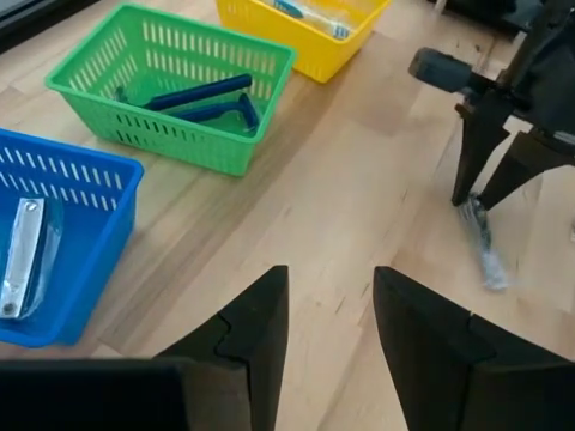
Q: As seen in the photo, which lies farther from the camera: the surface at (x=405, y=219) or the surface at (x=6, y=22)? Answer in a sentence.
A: That would be the surface at (x=6, y=22).
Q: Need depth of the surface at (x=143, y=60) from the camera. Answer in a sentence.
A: The surface at (x=143, y=60) sits about 34.9 cm away.
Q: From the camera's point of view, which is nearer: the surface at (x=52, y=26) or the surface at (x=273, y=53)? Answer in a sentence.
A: The nearer one is the surface at (x=273, y=53).
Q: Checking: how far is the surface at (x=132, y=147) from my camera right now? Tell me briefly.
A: 31.2 cm, roughly.
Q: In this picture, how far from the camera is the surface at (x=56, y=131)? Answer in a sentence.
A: It's roughly 31.1 cm from the lens.
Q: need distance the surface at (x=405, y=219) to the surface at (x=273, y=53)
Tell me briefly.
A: Estimated: 17.3 cm.
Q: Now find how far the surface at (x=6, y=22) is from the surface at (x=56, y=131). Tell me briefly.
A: 13.4 cm
